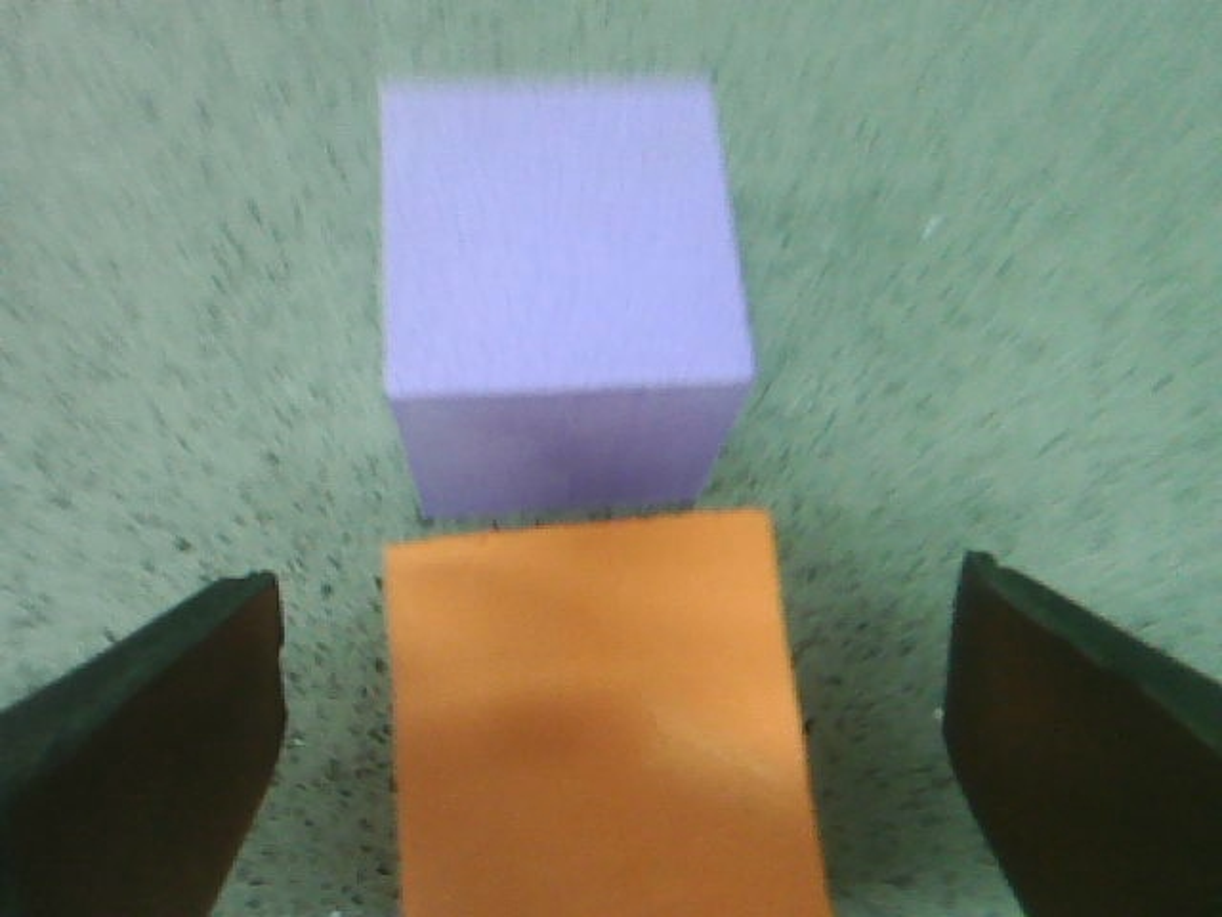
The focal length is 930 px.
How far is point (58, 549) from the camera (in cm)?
19.5
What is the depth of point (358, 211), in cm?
23.4
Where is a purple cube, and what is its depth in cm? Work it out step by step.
Pixel: (569, 363)
Opposite edges: (387, 300), (742, 294)
Apparent span = √((742 − 387)² + (300 − 294)²) = 355 px
Physical span ≈ 6.0 cm
Distance = focal length × physical span / apparent span = 930 × 6.0 / 355 = 15.7 cm
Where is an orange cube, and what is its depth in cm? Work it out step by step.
Pixel: (600, 755)
Opposite edges: (396, 739), (796, 711)
Apparent span = √((796 − 396)² + (739 − 711)²) = 401 px
Physical span ≈ 5.6 cm
Distance = focal length × physical span / apparent span = 930 × 5.6 / 401 = 13.0 cm
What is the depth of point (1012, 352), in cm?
23.0
